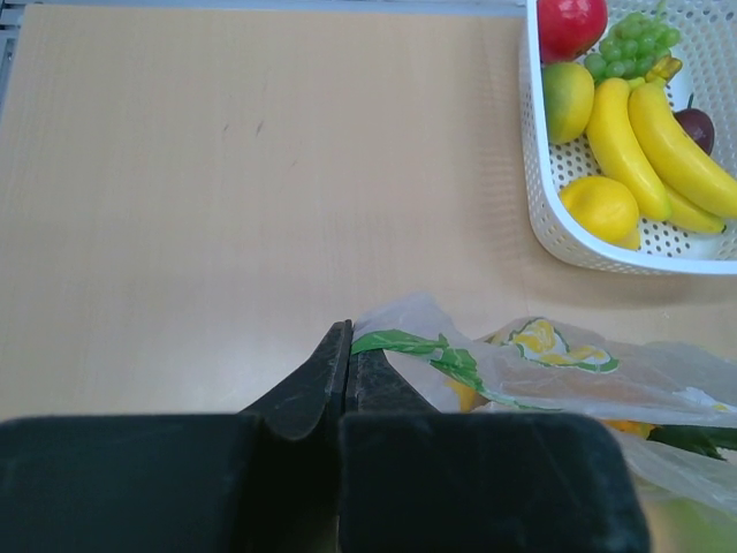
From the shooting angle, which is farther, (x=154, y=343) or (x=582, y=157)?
(x=582, y=157)

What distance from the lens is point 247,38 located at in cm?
49.4

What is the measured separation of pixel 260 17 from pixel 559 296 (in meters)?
0.443

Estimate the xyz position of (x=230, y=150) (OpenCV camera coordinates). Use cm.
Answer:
(-14.1, -13.3, 44.9)

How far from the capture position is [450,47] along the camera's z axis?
1.677ft

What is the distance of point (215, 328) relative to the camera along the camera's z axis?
1.292 ft

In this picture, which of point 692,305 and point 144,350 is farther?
point 692,305

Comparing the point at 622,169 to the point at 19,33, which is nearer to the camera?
the point at 622,169

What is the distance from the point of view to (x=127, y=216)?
0.420 meters

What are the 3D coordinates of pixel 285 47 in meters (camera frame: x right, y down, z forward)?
(-0.095, -0.259, 0.493)

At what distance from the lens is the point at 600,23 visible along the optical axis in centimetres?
45.6

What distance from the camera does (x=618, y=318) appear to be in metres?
0.427

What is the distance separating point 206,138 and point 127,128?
80 millimetres

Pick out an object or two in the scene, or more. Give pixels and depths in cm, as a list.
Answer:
- white slotted basket (552, 196): 35.9 cm
- red apple (570, 21): 44.6 cm

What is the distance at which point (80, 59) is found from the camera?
47.0cm

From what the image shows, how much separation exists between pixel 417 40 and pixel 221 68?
22.0cm

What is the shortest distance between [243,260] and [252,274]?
16 mm

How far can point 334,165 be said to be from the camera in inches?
17.78
